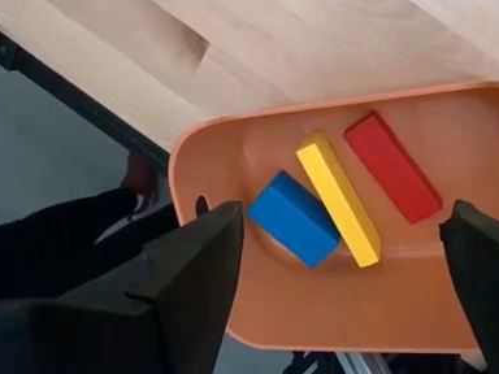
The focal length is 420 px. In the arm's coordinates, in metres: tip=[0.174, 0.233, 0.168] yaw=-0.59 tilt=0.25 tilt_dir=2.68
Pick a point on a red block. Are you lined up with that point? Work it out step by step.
Red block: at (376, 146)
Spot straight below the gripper: (386, 92)
Offset right in the picture ~ -0.006 m
Offset up in the picture ~ -0.044 m
Picture right, in the arm's axes = (cos(yaw), sin(yaw)) = (cos(-0.59), sin(-0.59)) = (0.831, -0.556)
Picture up, in the arm's axes = (-sin(yaw), cos(yaw)) = (0.556, 0.831)
Move = offset right * picture right + offset up * picture up = -0.006 * (0.831, -0.556) + (-0.044) * (0.556, 0.831) = (-0.029, -0.033) m
Target = tip + move = (0.174, 0.233) + (-0.029, -0.033) = (0.145, 0.200) m
Length of the move = sqrt((-0.029)**2 + (-0.033)**2) = 0.044 m
Lined up (within 0.02 m)? 0.044 >= 0.02, so no
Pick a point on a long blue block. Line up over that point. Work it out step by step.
Long blue block: at (286, 211)
Spot straight below the gripper: (386, 92)
Offset right in the picture ~ -0.060 m
Offset up in the picture ~ -0.088 m
Picture right, in the arm's axes = (cos(yaw), sin(yaw)) = (cos(-0.59), sin(-0.59)) = (0.831, -0.556)
Picture up, in the arm's axes = (-sin(yaw), cos(yaw)) = (0.556, 0.831)
Move = offset right * picture right + offset up * picture up = -0.060 * (0.831, -0.556) + (-0.088) * (0.556, 0.831) = (-0.099, -0.040) m
Target = tip + move = (0.174, 0.233) + (-0.099, -0.040) = (0.075, 0.193) m
Length of the move = sqrt((-0.099)**2 + (-0.040)**2) = 0.107 m
Already lined up (within 0.02 m)? 0.107 >= 0.02, so no
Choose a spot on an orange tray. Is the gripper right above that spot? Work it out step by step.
Orange tray: at (489, 134)
Spot straight below the gripper: (386, 92)
Offset right in the picture ~ 0.062 m
Offset up in the picture ~ -0.035 m
Picture right, in the arm's axes = (cos(yaw), sin(yaw)) = (cos(-0.59), sin(-0.59)) = (0.831, -0.556)
Picture up, in the arm's axes = (-sin(yaw), cos(yaw)) = (0.556, 0.831)
Move = offset right * picture right + offset up * picture up = 0.062 * (0.831, -0.556) + (-0.035) * (0.556, 0.831) = (0.032, -0.064) m
Target = tip + move = (0.174, 0.233) + (0.032, -0.064) = (0.206, 0.169) m
Length of the move = sqrt(0.032**2 + (-0.064)**2) = 0.072 m
Lined up (within 0.02 m)? 0.072 >= 0.02, so no
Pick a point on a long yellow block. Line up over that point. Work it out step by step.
Long yellow block: at (315, 153)
Spot straight below the gripper: (386, 92)
Offset right in the picture ~ -0.043 m
Offset up in the picture ~ -0.048 m
Picture right, in the arm's axes = (cos(yaw), sin(yaw)) = (cos(-0.59), sin(-0.59)) = (0.831, -0.556)
Picture up, in the arm's axes = (-sin(yaw), cos(yaw)) = (0.556, 0.831)
Move = offset right * picture right + offset up * picture up = -0.043 * (0.831, -0.556) + (-0.048) * (0.556, 0.831) = (-0.062, -0.016) m
Target = tip + move = (0.174, 0.233) + (-0.062, -0.016) = (0.112, 0.217) m
Length of the move = sqrt((-0.062)**2 + (-0.016)**2) = 0.064 m
Already lined up (within 0.02 m)? 0.064 >= 0.02, so no
